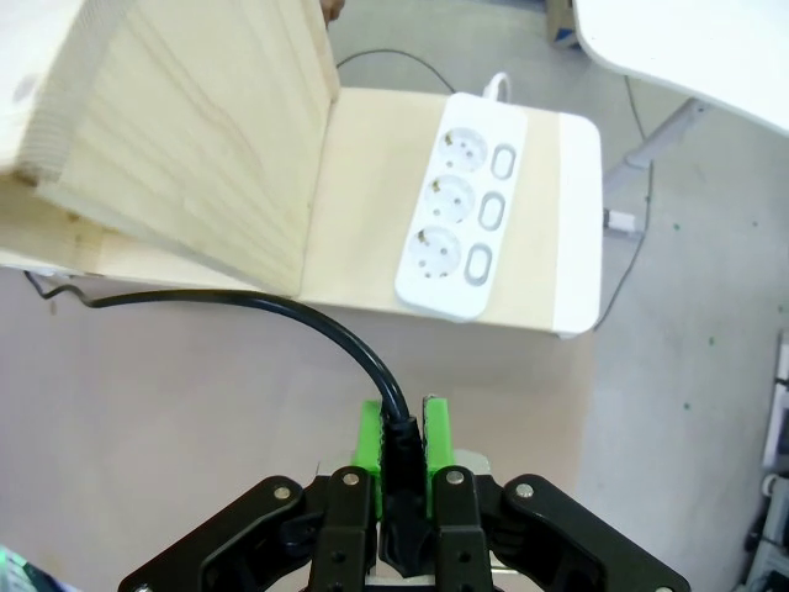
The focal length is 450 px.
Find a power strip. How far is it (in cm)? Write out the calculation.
Pixel: (462, 223)
Edges: (419, 194), (508, 217)
Apparent size = sqrt((508 - 419)^2 + (217 - 194)^2) = 92 px
Real size ≈ 6.8 cm
Distance = focal length * real size / apparent size = 450 * 6.8 / 92 = 33.3 cm
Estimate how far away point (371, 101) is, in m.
0.374
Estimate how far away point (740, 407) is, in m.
1.237
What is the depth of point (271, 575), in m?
0.094
